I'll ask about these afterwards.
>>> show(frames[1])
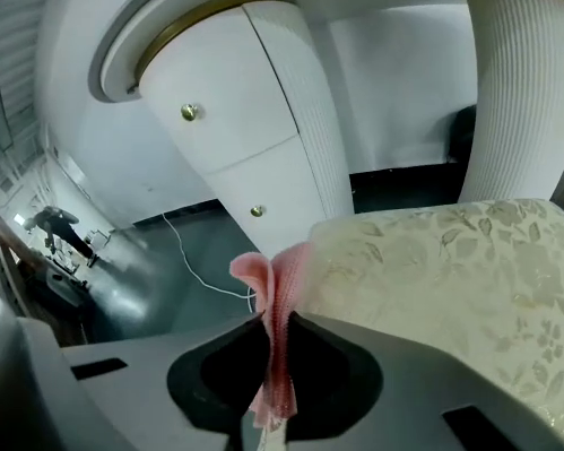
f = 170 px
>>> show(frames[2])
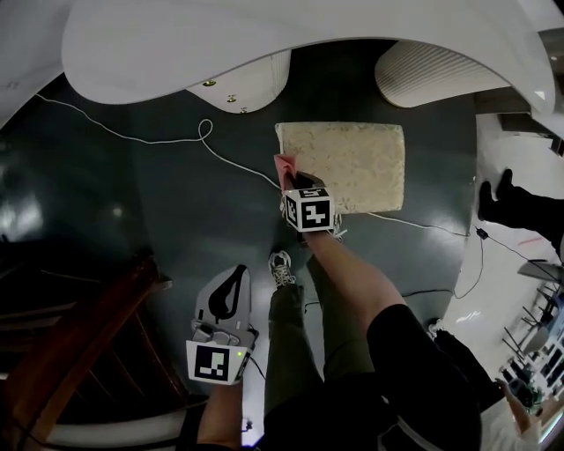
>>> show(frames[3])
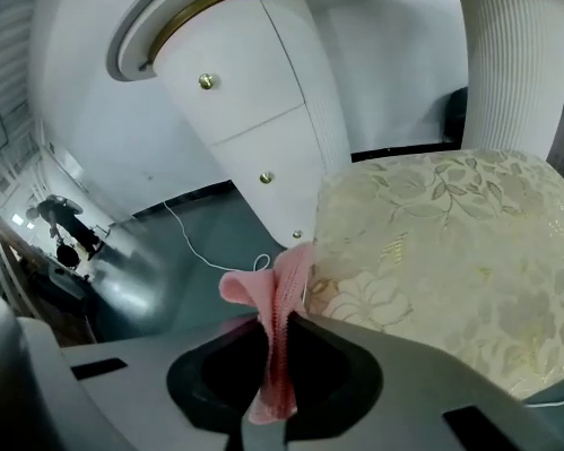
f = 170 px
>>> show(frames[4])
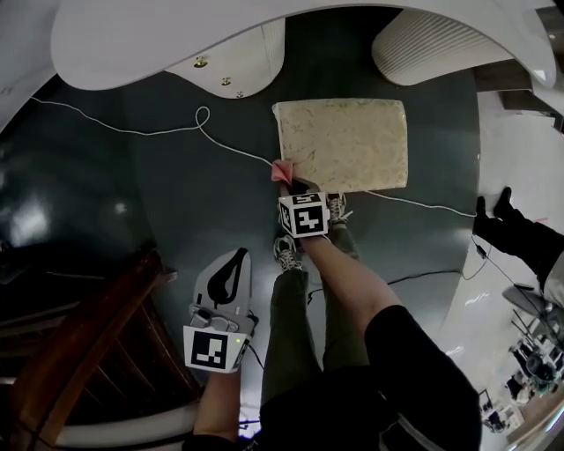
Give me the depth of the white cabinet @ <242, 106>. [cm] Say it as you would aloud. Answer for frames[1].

twenty-three centimetres

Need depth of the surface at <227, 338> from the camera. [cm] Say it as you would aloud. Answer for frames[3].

seven centimetres

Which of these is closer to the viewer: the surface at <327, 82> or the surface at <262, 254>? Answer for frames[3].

the surface at <327, 82>

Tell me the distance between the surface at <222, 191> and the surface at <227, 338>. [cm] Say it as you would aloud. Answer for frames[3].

one hundred thirty-two centimetres

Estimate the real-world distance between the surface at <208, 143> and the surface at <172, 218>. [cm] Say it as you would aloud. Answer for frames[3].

one hundred thirty-two centimetres

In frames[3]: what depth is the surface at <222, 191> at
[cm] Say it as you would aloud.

one hundred twenty-seven centimetres

